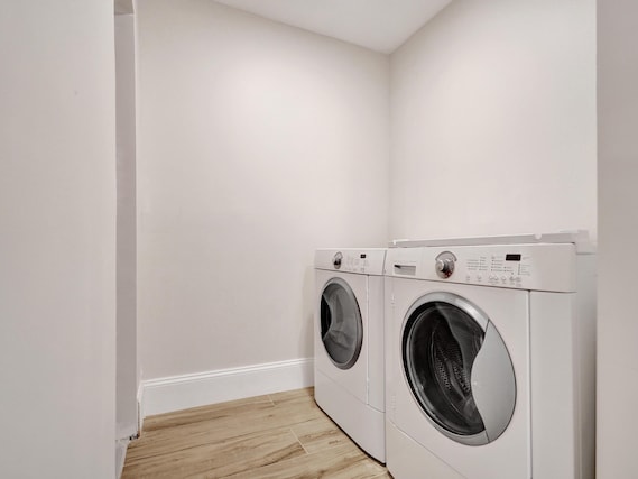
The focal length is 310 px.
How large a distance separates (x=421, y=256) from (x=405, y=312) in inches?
8.7

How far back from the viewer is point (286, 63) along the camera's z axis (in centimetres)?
206

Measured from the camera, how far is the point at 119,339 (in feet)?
4.49

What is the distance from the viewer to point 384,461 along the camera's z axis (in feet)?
4.25

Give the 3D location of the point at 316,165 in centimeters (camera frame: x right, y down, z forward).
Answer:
(-2, -51, 215)

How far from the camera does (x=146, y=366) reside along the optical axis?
1.67 m

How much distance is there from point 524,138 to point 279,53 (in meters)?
1.53

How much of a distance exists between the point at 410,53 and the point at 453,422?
2.26 metres

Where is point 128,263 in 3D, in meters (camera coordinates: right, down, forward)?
(-0.84, 0.10, 1.39)

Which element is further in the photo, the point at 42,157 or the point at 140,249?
the point at 140,249

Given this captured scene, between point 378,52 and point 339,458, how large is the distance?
259 cm

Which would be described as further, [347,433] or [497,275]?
[347,433]

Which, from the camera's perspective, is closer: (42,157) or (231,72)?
(42,157)

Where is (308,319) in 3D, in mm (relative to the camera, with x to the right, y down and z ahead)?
(-67, 527, 2088)

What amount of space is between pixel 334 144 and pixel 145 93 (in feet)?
3.87

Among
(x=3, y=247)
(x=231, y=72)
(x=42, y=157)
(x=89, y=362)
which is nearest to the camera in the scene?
(x=3, y=247)

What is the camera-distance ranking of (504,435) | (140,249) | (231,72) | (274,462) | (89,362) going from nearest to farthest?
(89,362)
(504,435)
(274,462)
(140,249)
(231,72)

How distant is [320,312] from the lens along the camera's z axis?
1.78 m

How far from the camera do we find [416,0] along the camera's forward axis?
1880 mm

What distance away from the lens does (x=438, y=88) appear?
6.56 ft

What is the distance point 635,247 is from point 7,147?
984 mm

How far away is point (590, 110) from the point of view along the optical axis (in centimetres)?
128

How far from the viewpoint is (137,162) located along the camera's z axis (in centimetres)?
152
